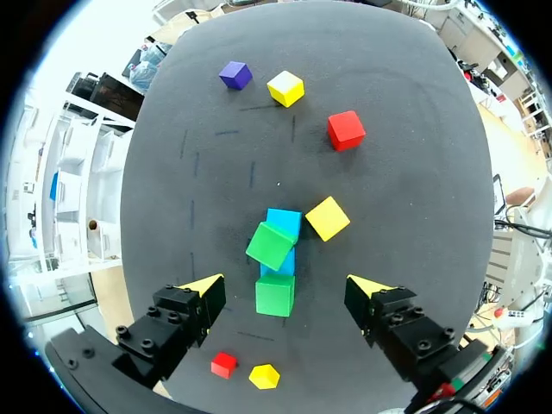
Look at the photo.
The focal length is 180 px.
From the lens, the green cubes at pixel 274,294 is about 13.8 centimeters away.
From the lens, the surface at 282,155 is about 20.0 centimeters away.
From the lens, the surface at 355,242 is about 18.3 centimeters away.
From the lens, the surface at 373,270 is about 17.8 centimeters away.
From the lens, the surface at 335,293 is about 18.6 centimeters away.
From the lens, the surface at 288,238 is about 13.8 centimeters away.
